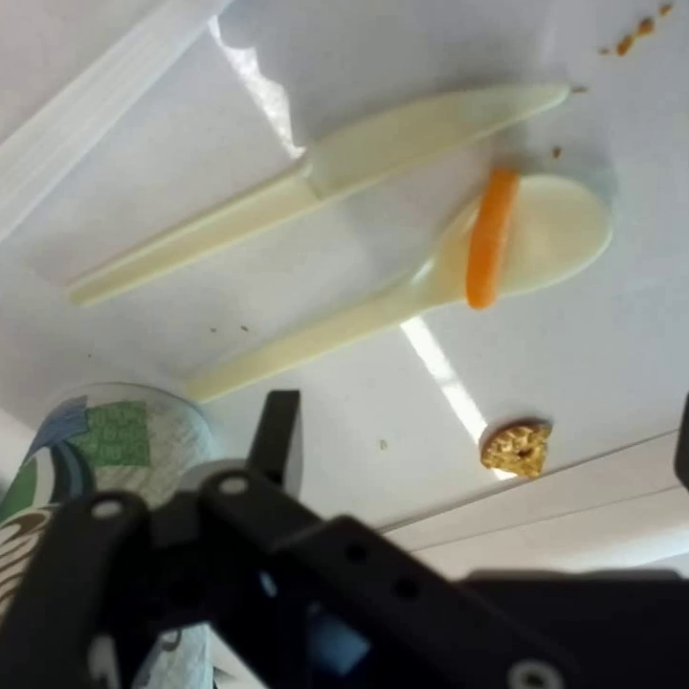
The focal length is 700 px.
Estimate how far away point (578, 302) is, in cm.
21.9
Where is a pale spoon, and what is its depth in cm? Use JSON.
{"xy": [352, 323], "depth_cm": 22.1}
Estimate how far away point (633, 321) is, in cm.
22.6
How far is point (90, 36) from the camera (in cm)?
15.3
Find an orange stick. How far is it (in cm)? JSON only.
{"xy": [493, 238], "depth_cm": 18.3}
